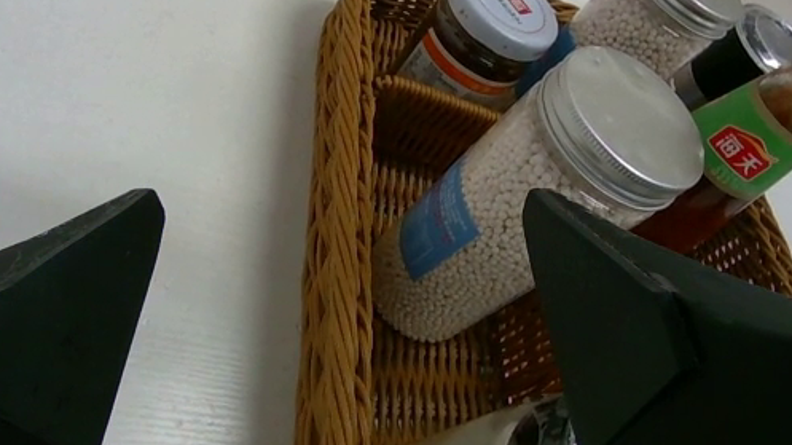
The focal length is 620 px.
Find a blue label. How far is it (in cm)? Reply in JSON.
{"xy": [437, 228], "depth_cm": 24.6}
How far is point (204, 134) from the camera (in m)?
0.315
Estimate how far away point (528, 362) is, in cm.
28.1
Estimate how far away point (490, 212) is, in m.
0.222
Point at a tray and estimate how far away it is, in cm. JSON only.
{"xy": [397, 149], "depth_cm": 34.1}
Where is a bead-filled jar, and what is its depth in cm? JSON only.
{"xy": [603, 134], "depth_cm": 18.7}
